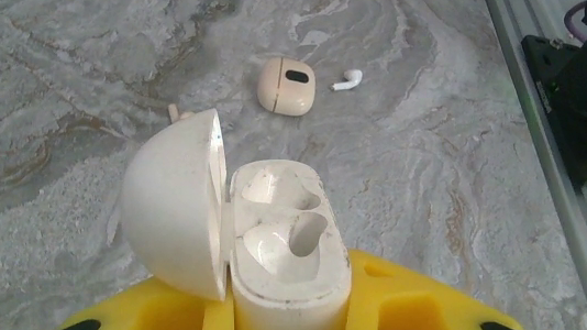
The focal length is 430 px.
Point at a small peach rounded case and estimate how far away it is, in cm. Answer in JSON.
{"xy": [288, 84], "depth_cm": 33.2}
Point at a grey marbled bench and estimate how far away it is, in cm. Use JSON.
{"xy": [58, 70], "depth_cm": 33.1}
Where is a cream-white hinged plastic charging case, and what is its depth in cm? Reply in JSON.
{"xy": [284, 259], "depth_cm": 7.0}
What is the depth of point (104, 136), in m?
0.297
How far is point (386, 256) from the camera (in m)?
0.272
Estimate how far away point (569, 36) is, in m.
0.503
